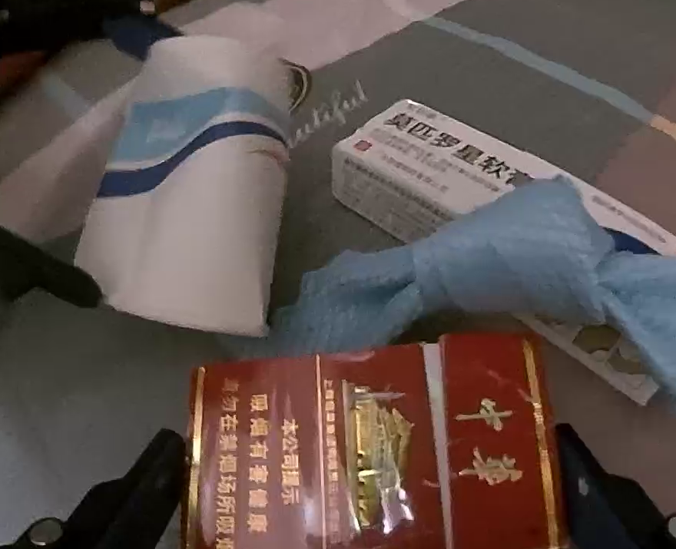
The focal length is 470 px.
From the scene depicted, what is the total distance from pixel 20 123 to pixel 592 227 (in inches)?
14.51

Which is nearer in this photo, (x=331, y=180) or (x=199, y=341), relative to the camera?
(x=199, y=341)

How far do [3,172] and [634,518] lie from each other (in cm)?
35.0

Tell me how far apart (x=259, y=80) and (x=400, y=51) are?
139 millimetres

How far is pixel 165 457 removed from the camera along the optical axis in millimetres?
100

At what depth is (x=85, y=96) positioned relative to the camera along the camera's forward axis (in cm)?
28.1

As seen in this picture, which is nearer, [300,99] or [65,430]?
[65,430]

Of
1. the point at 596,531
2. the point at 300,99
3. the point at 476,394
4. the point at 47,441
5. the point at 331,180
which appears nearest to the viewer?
the point at 596,531

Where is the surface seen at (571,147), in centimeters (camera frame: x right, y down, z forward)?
(10.0, -5.7, 18.3)

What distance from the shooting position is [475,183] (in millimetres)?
147

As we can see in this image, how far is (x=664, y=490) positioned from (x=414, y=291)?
0.094 metres

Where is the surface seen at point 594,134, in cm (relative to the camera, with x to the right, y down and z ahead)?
(11.5, -6.6, 18.7)

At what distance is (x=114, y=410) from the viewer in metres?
0.142

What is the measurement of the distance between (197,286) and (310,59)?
0.180 meters

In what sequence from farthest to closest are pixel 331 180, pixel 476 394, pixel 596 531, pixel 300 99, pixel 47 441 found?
pixel 300 99 → pixel 331 180 → pixel 47 441 → pixel 476 394 → pixel 596 531

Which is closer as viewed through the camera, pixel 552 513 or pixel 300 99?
pixel 552 513

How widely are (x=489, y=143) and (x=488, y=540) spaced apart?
128mm

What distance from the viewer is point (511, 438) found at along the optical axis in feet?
0.326

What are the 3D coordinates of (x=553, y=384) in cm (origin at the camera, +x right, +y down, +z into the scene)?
(6.3, 3.2, 12.7)

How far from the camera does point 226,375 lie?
120mm

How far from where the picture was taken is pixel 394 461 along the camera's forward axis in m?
0.101

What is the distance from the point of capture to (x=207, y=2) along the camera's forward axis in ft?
1.126

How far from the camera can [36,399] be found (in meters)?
0.148
